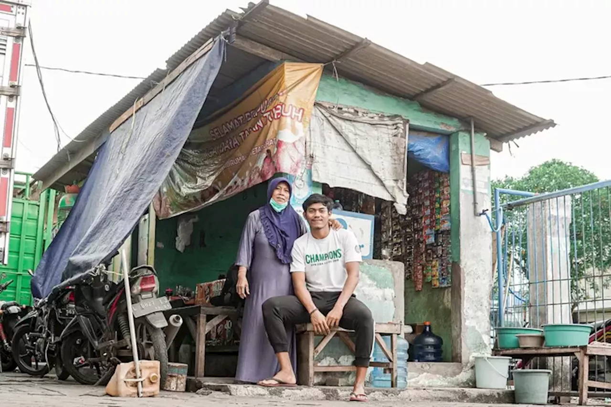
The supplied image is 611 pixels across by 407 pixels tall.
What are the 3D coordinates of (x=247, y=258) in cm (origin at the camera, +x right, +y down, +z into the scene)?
(-48, 45, 592)

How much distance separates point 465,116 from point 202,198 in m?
3.03

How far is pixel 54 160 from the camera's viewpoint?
1064cm

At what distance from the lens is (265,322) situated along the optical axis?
17.8 feet

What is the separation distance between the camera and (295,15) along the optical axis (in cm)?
618

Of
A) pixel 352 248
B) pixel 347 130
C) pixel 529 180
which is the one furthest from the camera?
pixel 529 180

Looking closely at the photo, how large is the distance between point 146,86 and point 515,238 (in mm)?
4552

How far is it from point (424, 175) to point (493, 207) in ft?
3.01

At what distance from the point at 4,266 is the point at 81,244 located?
748cm

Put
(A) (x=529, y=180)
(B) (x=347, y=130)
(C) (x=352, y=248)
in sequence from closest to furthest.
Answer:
(C) (x=352, y=248) < (B) (x=347, y=130) < (A) (x=529, y=180)

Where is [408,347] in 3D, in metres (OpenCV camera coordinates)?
(1.05, 1.48, 7.38)

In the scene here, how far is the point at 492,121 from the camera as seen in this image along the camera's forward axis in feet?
26.3

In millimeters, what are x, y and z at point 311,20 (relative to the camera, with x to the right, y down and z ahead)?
(56, -1590, 6250)

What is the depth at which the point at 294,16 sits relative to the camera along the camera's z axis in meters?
6.20

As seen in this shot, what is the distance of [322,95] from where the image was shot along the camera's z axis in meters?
7.13

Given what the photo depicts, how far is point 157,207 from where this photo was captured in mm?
8727

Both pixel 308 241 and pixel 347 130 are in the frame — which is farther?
pixel 347 130

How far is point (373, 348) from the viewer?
602cm

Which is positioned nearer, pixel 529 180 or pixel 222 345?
pixel 222 345

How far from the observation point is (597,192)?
24.1ft

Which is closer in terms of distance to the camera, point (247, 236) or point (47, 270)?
point (247, 236)

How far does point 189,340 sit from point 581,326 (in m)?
3.79

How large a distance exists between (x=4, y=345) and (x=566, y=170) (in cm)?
1663
